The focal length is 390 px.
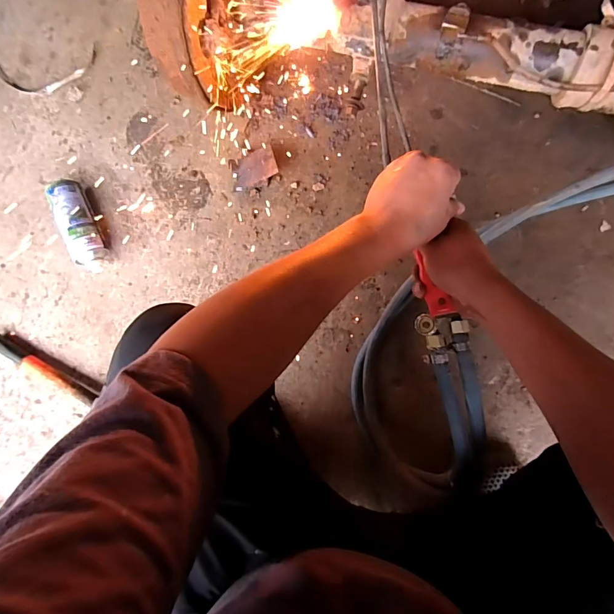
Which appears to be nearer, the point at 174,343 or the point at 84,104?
the point at 174,343

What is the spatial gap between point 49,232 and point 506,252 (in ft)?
2.944

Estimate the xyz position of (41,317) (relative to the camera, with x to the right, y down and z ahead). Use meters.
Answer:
(-0.545, 0.020, 0.801)

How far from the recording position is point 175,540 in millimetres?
256

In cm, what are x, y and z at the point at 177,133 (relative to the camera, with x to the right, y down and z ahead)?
(-26.0, -35.0, 75.5)

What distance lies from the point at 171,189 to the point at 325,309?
55.3 cm

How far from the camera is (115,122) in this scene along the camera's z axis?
2.526 ft

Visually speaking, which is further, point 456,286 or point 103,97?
point 103,97

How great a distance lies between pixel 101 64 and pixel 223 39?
1.334ft

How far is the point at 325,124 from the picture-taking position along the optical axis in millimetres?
704

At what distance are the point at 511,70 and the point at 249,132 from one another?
0.451 meters

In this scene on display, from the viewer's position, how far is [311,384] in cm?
72.2

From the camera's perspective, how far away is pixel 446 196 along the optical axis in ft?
1.211

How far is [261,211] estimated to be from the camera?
0.726 metres

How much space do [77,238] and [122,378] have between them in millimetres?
575

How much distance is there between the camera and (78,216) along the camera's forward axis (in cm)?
72.1

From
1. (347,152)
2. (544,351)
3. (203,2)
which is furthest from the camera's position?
(347,152)

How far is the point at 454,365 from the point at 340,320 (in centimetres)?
29.8

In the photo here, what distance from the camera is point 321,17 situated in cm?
52.1

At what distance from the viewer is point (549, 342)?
0.331m

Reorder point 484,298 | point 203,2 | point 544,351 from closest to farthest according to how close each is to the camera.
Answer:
point 544,351
point 484,298
point 203,2

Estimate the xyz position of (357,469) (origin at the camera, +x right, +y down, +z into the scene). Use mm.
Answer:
(90, 286, 707)
